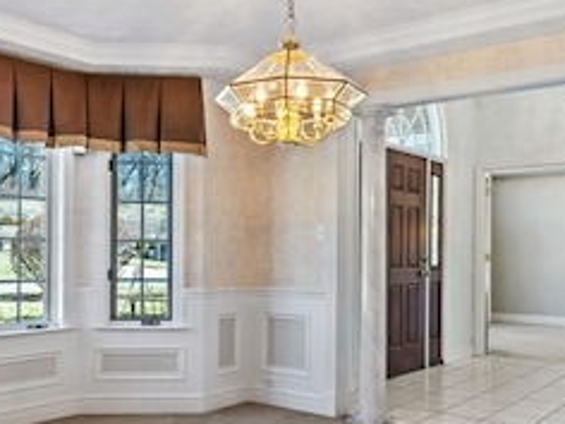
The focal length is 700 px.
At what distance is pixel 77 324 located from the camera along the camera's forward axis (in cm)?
511

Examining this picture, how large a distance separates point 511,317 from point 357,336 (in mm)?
6798

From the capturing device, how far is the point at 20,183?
4942mm

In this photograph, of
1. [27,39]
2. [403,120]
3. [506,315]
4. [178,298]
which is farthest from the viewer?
[506,315]

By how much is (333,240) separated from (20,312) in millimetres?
2379

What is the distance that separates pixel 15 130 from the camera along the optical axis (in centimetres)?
459

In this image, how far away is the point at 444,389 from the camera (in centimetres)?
627

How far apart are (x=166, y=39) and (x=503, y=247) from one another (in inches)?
325

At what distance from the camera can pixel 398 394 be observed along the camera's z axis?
239 inches

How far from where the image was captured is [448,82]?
478 cm

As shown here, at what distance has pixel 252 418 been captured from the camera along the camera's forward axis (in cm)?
507

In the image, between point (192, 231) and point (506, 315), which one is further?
point (506, 315)

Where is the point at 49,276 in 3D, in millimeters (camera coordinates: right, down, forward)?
(-1754, 491, 5078)

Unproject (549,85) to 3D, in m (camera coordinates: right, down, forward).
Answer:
(1.65, -0.78, 4.52)

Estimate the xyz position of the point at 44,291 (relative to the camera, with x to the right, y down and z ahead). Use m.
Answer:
(-1.79, 0.60, 5.07)

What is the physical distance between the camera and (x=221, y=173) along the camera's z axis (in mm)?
5431

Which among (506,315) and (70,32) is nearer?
(70,32)

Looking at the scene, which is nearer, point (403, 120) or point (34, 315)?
point (34, 315)

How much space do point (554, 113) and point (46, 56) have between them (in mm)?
6338

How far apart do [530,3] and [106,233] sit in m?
3.23

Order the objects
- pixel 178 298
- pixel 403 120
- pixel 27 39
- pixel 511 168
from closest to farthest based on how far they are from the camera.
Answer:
pixel 27 39 < pixel 178 298 < pixel 403 120 < pixel 511 168

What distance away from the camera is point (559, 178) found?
11.1m

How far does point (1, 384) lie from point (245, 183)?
2.37m
